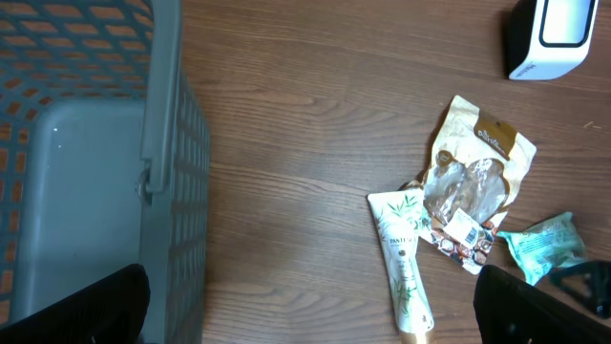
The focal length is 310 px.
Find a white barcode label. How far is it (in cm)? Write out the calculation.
Pixel: (463, 228)
Edges: (456, 240), (472, 219)
Size in pixels = √((472 - 456)² + (240 - 219)²) = 26 px
Real size ≈ 3.8 cm
Depth = focal length × real size / size in pixels = 310 × 3.8 / 26 = 45.3 cm
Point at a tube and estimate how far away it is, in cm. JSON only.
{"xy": [399, 213], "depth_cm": 43.3}
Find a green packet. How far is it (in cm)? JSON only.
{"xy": [546, 247], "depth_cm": 45.5}
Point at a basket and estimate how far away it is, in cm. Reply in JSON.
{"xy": [105, 138], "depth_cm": 44.2}
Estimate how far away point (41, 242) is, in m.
0.421
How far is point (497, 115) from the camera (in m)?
0.489
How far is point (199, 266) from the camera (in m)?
0.374
